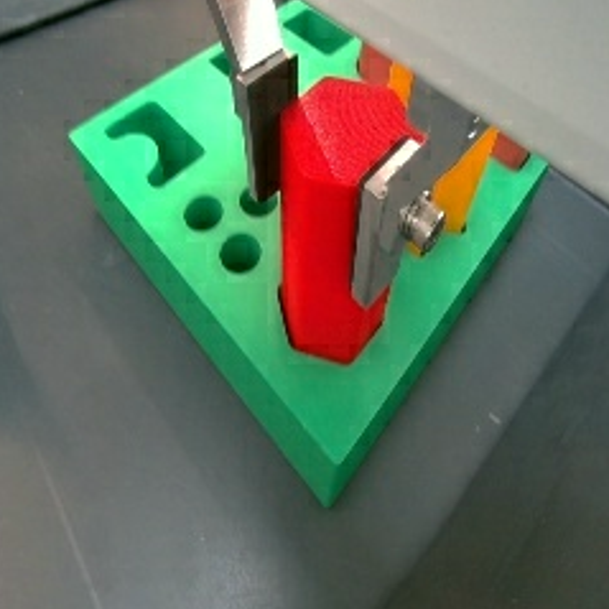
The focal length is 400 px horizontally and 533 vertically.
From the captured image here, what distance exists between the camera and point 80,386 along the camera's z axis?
22.7 cm

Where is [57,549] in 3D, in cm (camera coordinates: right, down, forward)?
(-11.9, 8.8, 18.9)

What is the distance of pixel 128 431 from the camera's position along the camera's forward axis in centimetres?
21.6

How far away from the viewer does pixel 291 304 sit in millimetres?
174

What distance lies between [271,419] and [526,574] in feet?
0.385

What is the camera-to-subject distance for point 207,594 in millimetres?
183

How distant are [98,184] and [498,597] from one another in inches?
10.62

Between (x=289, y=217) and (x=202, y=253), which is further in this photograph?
(x=202, y=253)

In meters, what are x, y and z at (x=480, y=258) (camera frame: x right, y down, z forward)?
(0.095, -0.019, 0.215)

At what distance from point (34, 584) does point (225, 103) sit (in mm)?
232

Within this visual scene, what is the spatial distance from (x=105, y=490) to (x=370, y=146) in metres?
0.180

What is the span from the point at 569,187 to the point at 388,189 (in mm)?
285

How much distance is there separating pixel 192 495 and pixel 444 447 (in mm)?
137

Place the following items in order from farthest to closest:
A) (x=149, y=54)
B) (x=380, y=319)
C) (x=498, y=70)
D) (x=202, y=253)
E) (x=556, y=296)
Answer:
(x=149, y=54) → (x=556, y=296) → (x=202, y=253) → (x=380, y=319) → (x=498, y=70)

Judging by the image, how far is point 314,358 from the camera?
184mm

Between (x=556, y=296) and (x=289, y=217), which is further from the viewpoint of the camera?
(x=556, y=296)

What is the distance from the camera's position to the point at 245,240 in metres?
0.220

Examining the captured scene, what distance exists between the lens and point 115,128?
0.856ft

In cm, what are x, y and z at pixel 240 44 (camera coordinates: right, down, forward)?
(-2.1, -6.4, 12.9)

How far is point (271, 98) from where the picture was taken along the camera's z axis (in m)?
0.139

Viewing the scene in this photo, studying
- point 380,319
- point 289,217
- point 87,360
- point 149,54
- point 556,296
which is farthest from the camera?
point 149,54

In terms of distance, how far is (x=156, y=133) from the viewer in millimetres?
285

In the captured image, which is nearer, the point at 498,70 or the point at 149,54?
the point at 498,70
